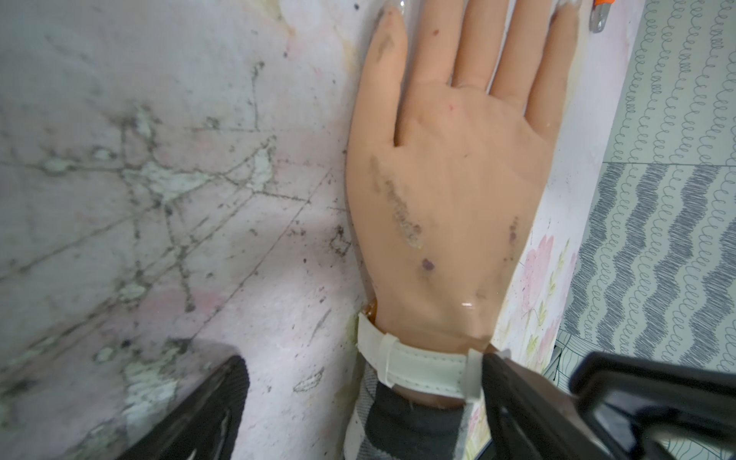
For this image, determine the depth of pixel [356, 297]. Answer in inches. Roughly 5.0 in
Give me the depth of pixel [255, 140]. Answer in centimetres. Roughly 8.3 cm
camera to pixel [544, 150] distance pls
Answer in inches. Roughly 4.8 in
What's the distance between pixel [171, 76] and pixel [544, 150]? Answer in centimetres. Roughly 14.6 cm
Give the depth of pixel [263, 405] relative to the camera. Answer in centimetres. Roughly 10.5 cm
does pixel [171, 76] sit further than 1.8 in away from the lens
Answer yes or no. Yes
